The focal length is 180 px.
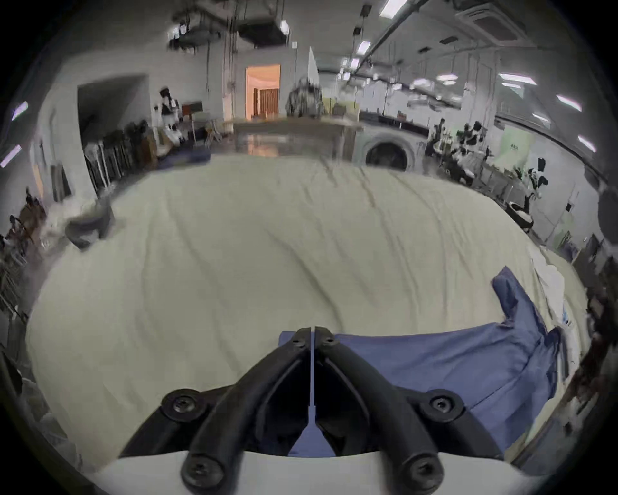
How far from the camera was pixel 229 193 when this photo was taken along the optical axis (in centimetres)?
44.3

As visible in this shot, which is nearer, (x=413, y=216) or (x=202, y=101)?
(x=413, y=216)

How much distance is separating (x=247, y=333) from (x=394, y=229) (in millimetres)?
355

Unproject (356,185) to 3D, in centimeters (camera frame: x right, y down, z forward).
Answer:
(15.0, -20.0, 55.0)

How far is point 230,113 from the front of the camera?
175.22 inches

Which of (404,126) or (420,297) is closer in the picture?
(420,297)

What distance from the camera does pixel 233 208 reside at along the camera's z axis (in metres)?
0.39

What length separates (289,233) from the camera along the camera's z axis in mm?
340

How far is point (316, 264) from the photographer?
0.950 feet

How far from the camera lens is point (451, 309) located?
9.43 inches

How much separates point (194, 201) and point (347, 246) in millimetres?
389

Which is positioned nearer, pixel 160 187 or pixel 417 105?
pixel 160 187

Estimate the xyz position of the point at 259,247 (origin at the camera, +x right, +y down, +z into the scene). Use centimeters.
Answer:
(-8.5, -0.2, 30.6)

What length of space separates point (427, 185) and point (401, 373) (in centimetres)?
75.4

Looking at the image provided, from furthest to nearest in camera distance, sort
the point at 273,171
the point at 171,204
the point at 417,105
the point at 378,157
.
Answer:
the point at 417,105 → the point at 378,157 → the point at 273,171 → the point at 171,204

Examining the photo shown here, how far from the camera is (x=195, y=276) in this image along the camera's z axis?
9.65 inches

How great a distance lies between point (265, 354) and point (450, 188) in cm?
98.4

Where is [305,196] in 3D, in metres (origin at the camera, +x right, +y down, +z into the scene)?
(-0.009, -0.132, 0.458)

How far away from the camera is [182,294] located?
21.8 centimetres

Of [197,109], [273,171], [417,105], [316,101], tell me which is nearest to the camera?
[273,171]

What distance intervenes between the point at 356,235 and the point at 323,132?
101.1 centimetres

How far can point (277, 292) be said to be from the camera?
0.25m

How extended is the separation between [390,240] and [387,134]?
116.4 cm
